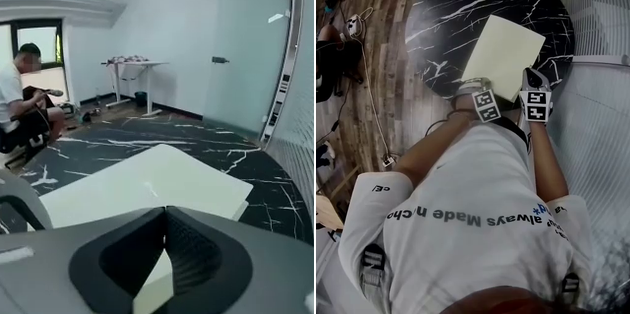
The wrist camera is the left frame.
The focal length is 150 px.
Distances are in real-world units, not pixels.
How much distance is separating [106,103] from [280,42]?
2.99 metres

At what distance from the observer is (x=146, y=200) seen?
30.5 centimetres

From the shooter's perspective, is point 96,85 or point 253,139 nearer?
point 253,139

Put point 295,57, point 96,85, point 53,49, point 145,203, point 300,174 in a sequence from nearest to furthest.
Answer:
point 145,203 < point 300,174 < point 295,57 < point 53,49 < point 96,85

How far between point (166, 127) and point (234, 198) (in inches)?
14.24

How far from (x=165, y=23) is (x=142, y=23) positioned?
482mm

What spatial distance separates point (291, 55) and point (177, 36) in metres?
1.58

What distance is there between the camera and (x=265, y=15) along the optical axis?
960mm

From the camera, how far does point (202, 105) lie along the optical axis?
2.12 meters

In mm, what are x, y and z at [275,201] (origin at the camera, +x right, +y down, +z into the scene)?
(264, 109, 282)

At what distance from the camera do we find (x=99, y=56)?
99.18 inches

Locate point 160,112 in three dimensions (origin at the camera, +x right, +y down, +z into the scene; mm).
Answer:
(62, -749, 2448)

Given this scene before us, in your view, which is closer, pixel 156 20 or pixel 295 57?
pixel 295 57

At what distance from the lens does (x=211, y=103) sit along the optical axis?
1.89 metres

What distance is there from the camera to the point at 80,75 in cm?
245.6

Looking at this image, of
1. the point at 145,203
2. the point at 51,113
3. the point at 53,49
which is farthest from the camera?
the point at 53,49

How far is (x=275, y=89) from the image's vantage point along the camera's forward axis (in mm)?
1360

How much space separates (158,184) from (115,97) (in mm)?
3303

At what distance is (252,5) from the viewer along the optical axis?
963 mm

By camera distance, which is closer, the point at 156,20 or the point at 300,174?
the point at 300,174

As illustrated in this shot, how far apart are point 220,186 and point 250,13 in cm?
201.9

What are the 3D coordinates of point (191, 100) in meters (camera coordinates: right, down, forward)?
(0.539, -0.876, 2.187)

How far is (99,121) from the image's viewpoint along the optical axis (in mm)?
2158
